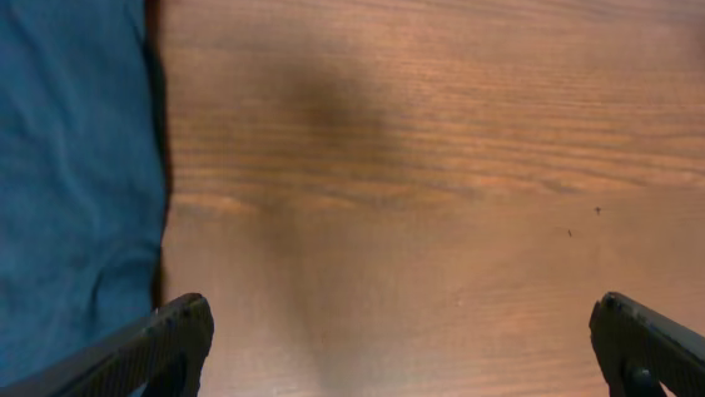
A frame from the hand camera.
Is the blue cloth at pixel (82, 170) to your left, gripper-wise?
yes

what is distance of the blue cloth at pixel (82, 170) to the camera
271 mm

